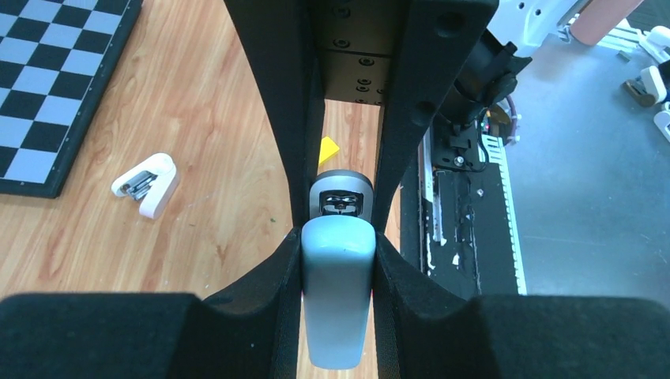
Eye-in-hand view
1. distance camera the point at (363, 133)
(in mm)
474
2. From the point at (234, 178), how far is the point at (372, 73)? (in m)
0.307
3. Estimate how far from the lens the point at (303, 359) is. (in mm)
343
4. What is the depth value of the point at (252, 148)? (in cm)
43.1
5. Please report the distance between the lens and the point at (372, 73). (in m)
0.139
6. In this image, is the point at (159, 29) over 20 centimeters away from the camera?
yep
